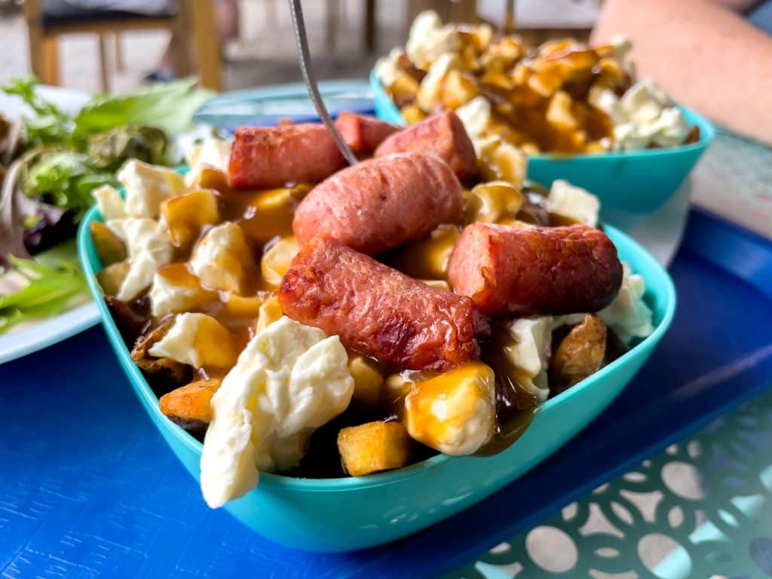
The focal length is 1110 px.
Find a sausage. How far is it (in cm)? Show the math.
Location: (381, 310)
Edges: (286, 272), (479, 348)
Apparent span = √((479 − 286)² + (348 − 272)²) = 207 px
Physical span ≈ 5.4 cm
Distance from the camera = focal length × physical span / apparent span = 1110 × 5.4 / 207 = 29.0 cm
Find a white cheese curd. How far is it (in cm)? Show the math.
Location: (271, 406)
Edges: (203, 497), (324, 335)
Apparent span = √((324 − 203)² + (497 − 335)²) = 202 px
Physical span ≈ 5.0 cm
Distance from the camera = focal length × physical span / apparent span = 1110 × 5.0 / 202 = 27.5 cm
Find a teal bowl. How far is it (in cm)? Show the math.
Location: (407, 485)
Edges: (194, 476), (647, 356)
Apparent span = √((647 − 194)² + (476 − 356)²) = 469 px
Physical span ≈ 12.2 cm
Distance from the camera = focal length × physical span / apparent span = 1110 × 12.2 / 469 = 28.9 cm
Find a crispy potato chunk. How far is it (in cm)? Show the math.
Location: (578, 354)
Edges: (552, 392), (601, 320)
Apparent span = √((601 − 552)² + (392 − 320)²) = 87 px
Physical span ≈ 2.4 cm
Distance from the camera = focal length × physical span / apparent span = 1110 × 2.4 / 87 = 30.6 cm
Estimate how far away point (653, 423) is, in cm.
35.9
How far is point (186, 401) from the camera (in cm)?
27.2
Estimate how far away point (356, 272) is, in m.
0.29
